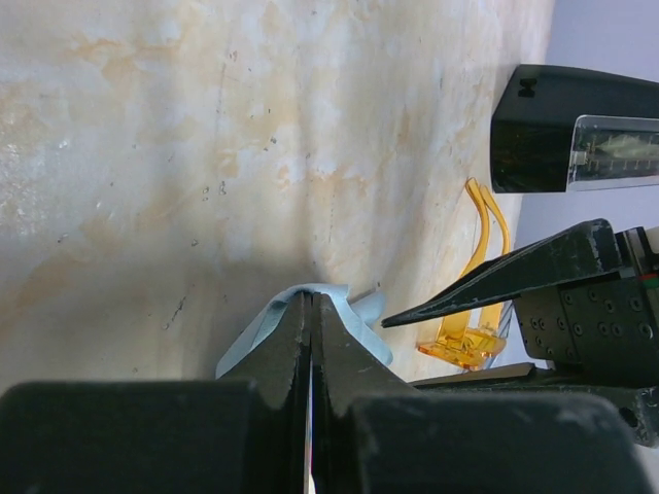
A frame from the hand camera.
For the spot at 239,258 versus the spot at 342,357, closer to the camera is the spot at 342,357.
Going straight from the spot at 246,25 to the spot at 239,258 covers 7.4 centimetres.
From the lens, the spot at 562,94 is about 40.4 centimetres away.
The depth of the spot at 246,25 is 13.3 centimetres.
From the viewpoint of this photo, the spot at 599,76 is 40.9 centimetres away.
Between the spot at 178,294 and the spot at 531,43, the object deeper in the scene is the spot at 531,43.
